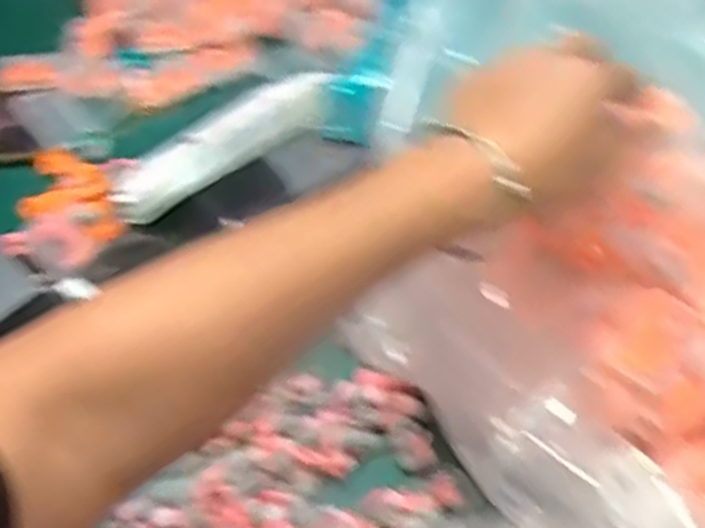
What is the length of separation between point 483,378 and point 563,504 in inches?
4.16

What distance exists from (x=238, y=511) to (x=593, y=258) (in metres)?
0.237

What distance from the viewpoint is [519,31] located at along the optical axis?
50.2 centimetres

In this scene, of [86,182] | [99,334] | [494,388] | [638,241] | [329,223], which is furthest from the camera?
[86,182]

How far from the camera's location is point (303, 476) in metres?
0.533

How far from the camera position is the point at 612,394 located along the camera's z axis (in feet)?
1.487

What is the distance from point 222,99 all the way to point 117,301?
41.6 cm

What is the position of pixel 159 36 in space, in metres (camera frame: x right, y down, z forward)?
(-0.159, -0.187, 0.748)

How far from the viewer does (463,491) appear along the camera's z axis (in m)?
0.535

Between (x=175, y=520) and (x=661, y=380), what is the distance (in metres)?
0.271

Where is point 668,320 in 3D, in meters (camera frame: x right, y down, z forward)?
(0.155, 0.028, 0.456)

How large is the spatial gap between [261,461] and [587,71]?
0.289 metres

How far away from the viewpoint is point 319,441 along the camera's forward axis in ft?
1.824

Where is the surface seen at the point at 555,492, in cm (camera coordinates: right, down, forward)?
(9.3, 10.4, 42.1)

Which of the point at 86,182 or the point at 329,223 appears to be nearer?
the point at 329,223

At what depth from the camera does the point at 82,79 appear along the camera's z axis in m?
0.735

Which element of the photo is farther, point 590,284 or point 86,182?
point 86,182

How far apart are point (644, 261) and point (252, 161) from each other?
0.288 metres

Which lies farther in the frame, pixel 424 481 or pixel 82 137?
pixel 82 137

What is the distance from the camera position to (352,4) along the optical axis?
767mm

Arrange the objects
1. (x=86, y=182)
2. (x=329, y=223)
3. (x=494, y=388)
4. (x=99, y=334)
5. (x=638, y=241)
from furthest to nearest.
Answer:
1. (x=86, y=182)
2. (x=494, y=388)
3. (x=638, y=241)
4. (x=329, y=223)
5. (x=99, y=334)

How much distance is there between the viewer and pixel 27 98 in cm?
73.3

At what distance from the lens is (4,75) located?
29.28 inches
